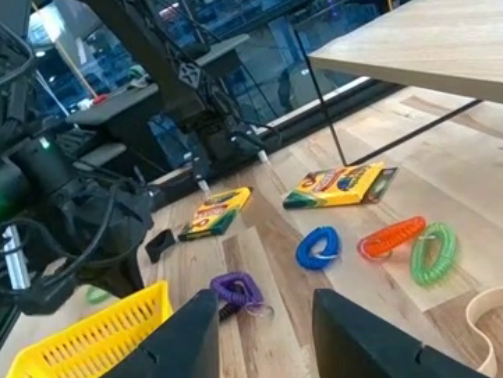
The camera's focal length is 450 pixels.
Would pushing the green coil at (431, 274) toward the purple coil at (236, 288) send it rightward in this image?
no
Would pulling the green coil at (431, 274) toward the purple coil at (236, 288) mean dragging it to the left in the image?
yes
